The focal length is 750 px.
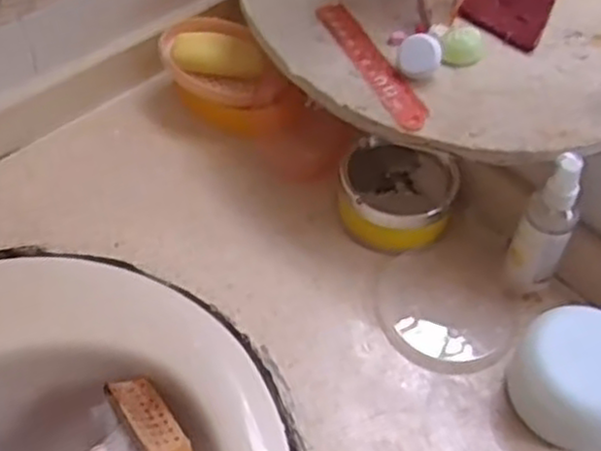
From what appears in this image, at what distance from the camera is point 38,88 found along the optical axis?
71.6 centimetres

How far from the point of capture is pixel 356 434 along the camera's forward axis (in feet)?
1.846

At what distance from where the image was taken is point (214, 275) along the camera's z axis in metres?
0.641

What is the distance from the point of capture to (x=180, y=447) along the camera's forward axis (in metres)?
0.533

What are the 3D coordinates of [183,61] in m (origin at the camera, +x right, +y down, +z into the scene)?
(-0.115, -0.160, 0.712)

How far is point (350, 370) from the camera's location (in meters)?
0.589

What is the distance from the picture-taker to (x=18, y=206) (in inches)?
26.82

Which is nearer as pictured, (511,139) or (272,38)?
(511,139)

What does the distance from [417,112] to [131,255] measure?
0.904 feet

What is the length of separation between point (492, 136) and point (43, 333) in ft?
1.253

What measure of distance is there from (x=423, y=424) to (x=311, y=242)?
181 millimetres

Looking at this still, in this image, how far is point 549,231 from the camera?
0.583 metres

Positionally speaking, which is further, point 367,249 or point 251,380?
point 367,249

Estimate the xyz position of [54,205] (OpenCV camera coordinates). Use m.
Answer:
(-0.229, -0.019, 0.682)

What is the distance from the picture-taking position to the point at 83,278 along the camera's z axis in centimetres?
62.8

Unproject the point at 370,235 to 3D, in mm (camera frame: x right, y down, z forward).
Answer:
(59, 8, 654)

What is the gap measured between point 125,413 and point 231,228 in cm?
19.5

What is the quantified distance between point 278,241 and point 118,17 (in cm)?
27.9

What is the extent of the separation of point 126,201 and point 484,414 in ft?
1.165

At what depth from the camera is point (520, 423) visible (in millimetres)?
565
